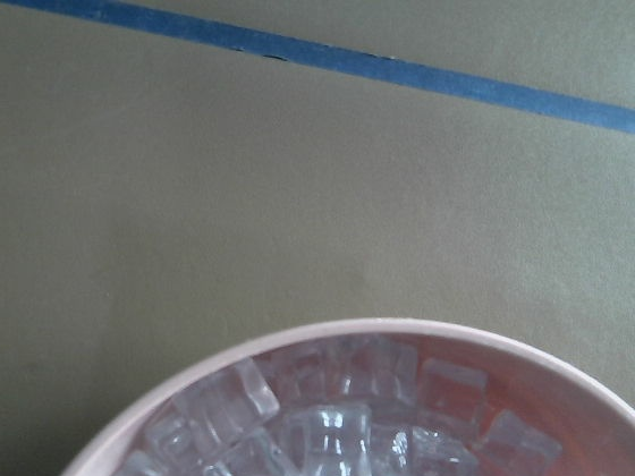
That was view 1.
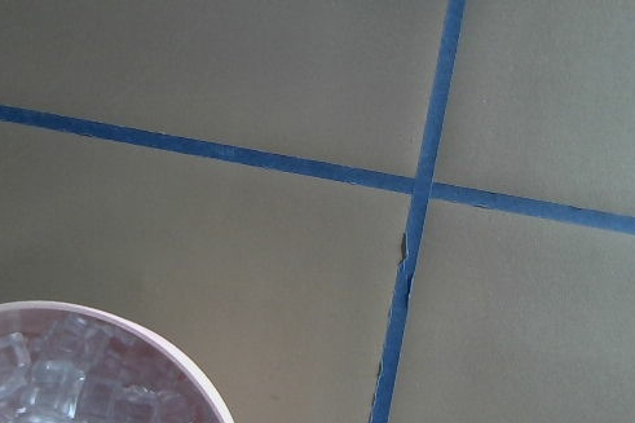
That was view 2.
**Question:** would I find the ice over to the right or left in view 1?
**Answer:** right

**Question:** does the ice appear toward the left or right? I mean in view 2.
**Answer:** left

